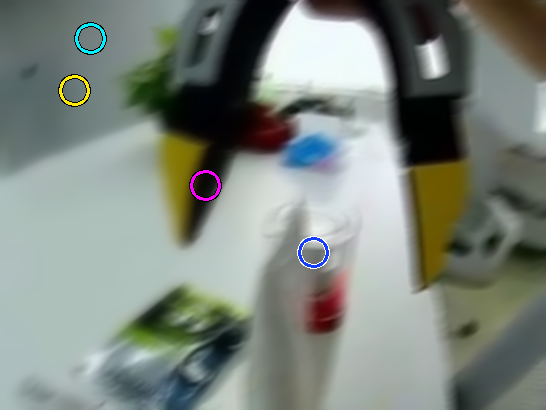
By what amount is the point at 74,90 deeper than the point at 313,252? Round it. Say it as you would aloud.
eighty-six inches

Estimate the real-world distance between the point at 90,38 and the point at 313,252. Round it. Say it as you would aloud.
one hundred nine inches

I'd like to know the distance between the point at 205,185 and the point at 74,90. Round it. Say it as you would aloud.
one hundred eleven inches

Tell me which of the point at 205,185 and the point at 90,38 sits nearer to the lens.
the point at 205,185

